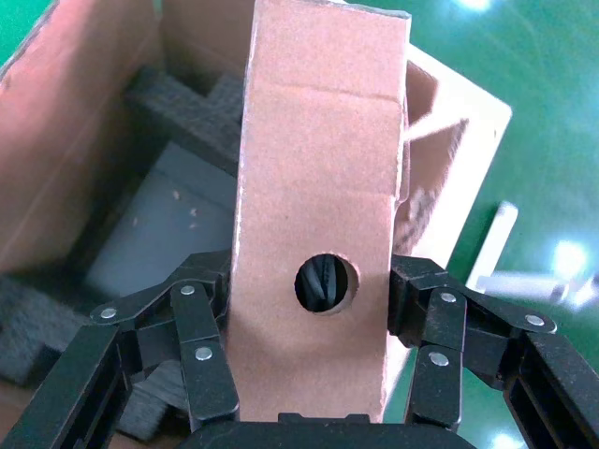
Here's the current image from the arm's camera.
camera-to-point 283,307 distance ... 12.8cm
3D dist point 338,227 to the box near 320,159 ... 2.2cm
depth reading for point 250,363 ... 12.7cm
